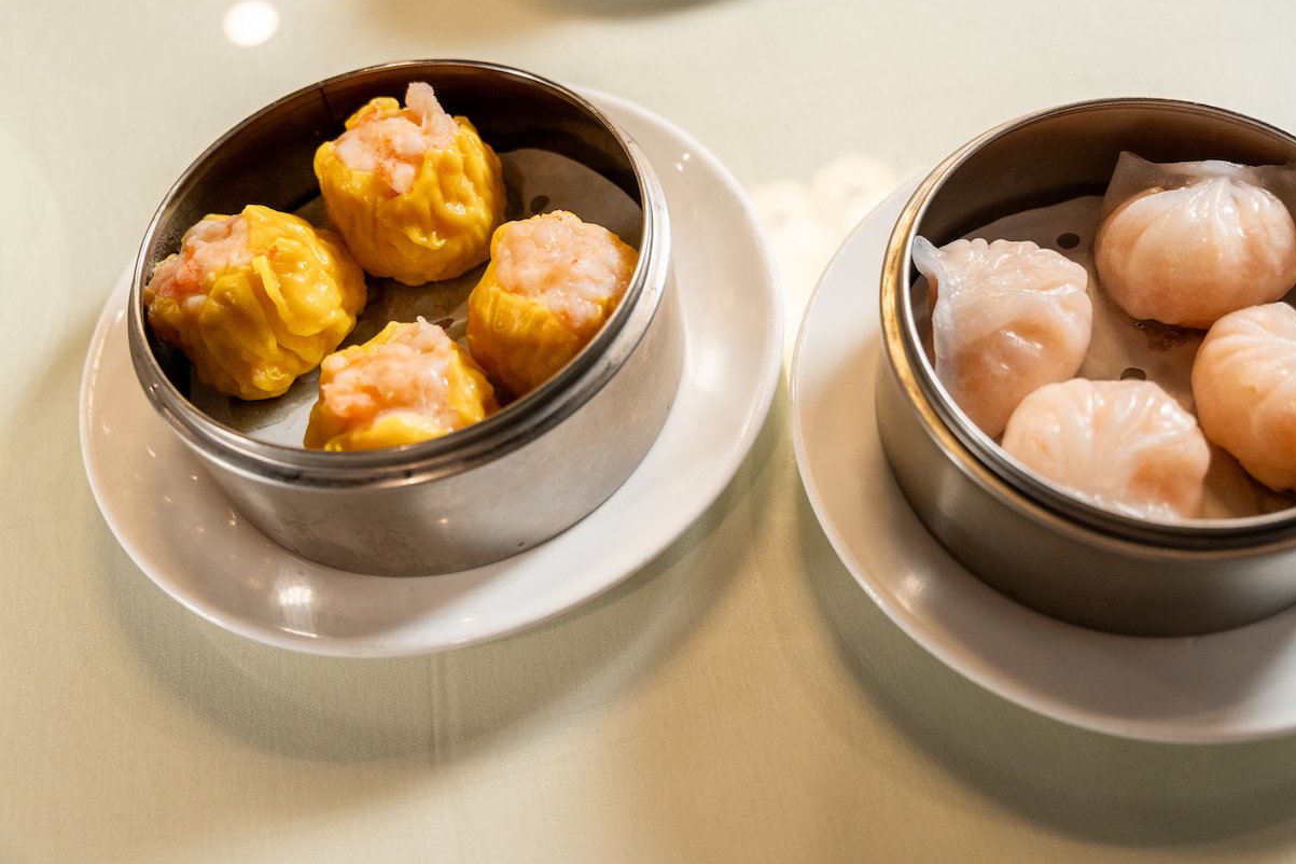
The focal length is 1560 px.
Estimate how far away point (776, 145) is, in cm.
55.1
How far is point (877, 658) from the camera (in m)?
0.43
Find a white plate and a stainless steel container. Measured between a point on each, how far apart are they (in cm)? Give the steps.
White plate: at (1206, 670), depth: about 39.5 cm
Stainless steel container: at (1089, 534), depth: about 37.1 cm
Difference in the image plane: about 5.0 cm
Depth difference = 39.5 - 37.1 = 2.4 cm
Total distance = sqrt(difference in the image plane^2 + depth difference^2) = sqrt(5.0^2 + 2.4^2) = 5.5 cm
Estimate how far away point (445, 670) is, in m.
0.44
